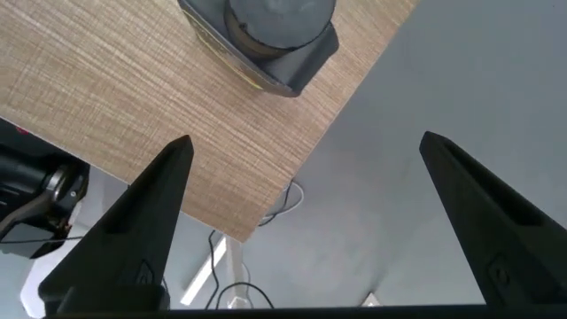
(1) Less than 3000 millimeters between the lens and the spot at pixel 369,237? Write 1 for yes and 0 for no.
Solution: 1
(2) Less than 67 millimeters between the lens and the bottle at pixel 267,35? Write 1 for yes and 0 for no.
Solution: 0
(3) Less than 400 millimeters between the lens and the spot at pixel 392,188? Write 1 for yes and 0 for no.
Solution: 0
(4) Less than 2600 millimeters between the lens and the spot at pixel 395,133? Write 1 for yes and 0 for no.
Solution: 1
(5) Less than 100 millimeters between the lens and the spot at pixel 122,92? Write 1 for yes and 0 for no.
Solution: 0
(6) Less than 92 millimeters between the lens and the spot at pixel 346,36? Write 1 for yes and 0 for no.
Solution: 0
